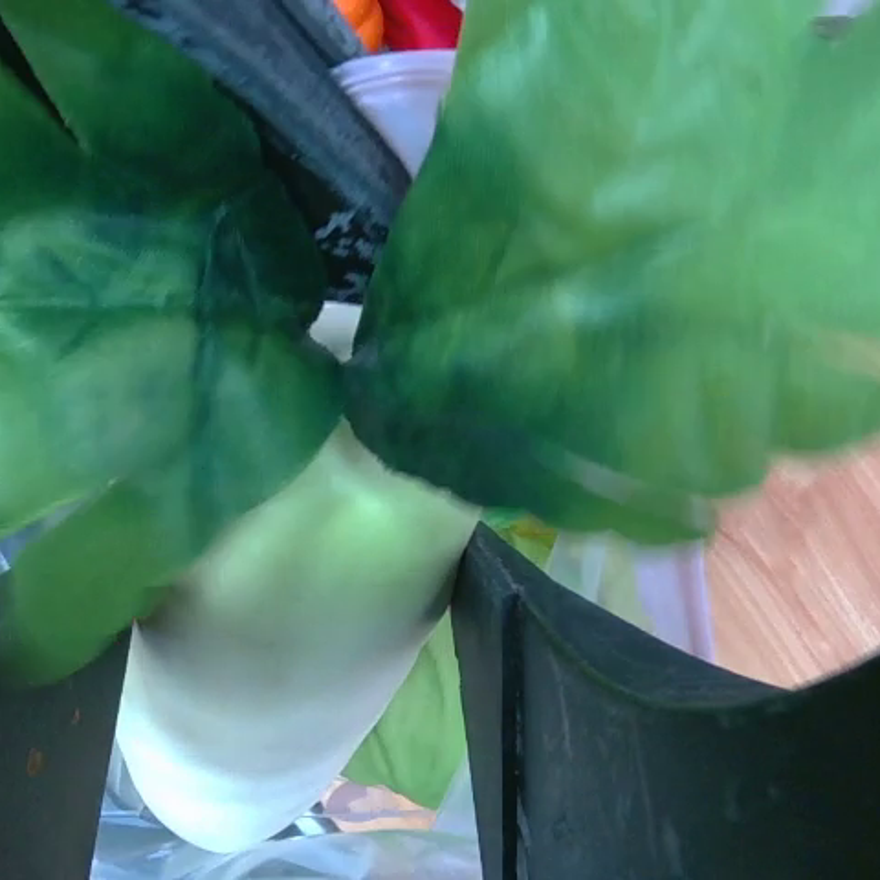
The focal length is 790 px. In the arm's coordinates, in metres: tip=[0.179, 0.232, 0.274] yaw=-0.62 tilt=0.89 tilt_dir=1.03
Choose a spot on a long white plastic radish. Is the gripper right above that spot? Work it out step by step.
Long white plastic radish: pixel (290, 681)
Going straight down, the gripper lands at: (294, 530)
Error right in the picture ~ 0.003 m
Error up in the picture ~ -0.021 m
Picture right, in the arm's axes = (cos(yaw), sin(yaw)) = (cos(-0.62), sin(-0.62)) = (0.814, -0.581)
Picture up, in the arm's axes = (-sin(yaw), cos(yaw)) = (0.581, 0.814)
Move = error right * picture right + error up * picture up = 0.003 * (0.814, -0.581) + (-0.021) * (0.581, 0.814) = (-0.010, -0.019) m
Target = tip + move = (0.179, 0.232) + (-0.010, -0.019) = (0.169, 0.213) m
Length of the move = sqrt((-0.010)**2 + (-0.019)**2) = 0.021 m
Lined up (within 0.02 m)? 0.021 >= 0.02, so no
